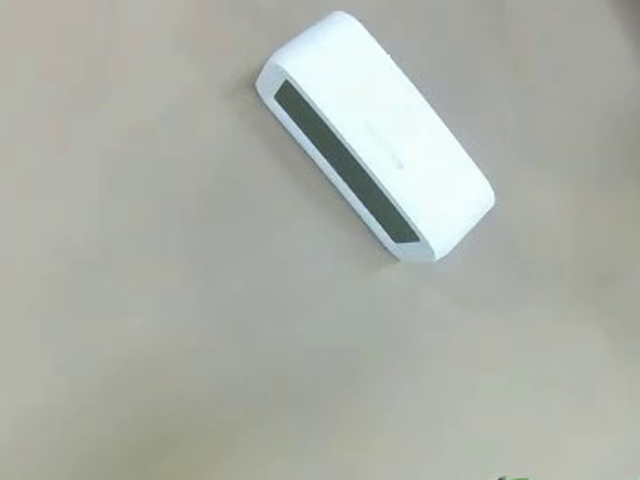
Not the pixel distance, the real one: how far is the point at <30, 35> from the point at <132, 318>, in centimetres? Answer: ~17.9 centimetres
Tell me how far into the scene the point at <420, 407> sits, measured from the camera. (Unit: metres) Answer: ~0.400 metres
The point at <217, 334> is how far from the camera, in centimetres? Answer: ~37.2 centimetres
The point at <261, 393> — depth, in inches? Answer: ~14.8 inches
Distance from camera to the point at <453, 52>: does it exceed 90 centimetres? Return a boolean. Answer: false
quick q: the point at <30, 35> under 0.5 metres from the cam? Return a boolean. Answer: true
